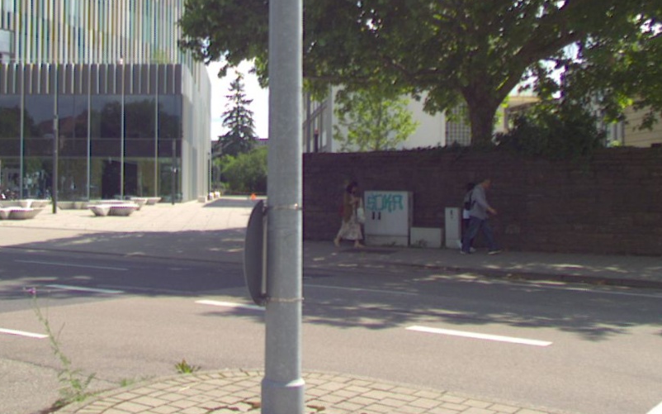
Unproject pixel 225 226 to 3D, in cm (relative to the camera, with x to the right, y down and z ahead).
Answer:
(-369, 67, 2865)

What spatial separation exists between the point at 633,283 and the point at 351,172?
8.28m

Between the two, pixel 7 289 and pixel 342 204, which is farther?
pixel 342 204

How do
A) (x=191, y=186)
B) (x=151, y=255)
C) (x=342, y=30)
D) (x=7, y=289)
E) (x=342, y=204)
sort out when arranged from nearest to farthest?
(x=7, y=289)
(x=342, y=30)
(x=151, y=255)
(x=342, y=204)
(x=191, y=186)

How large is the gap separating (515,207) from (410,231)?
2499 mm

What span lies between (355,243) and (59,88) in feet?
141

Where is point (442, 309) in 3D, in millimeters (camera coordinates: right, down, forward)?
(1329, 1209, 10538)

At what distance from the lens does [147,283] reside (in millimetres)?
12726

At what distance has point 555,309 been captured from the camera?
10.9m

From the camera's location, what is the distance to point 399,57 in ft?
86.9

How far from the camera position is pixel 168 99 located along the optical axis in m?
59.0

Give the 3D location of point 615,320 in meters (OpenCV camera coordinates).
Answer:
(3.20, 1.25, 10.20)

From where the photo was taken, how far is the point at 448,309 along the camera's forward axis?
34.6 ft

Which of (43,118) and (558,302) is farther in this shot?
(43,118)

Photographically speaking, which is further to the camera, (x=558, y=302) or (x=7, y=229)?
(x=7, y=229)

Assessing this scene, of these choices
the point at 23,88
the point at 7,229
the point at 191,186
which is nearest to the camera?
the point at 7,229

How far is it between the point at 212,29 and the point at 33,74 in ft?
149

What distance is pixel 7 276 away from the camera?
44.0ft

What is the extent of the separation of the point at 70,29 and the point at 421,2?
57.7 m

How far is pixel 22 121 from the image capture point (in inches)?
2279

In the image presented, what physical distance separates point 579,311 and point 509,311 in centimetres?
100

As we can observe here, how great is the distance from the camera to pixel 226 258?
734 inches

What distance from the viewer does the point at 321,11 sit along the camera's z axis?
1556 centimetres
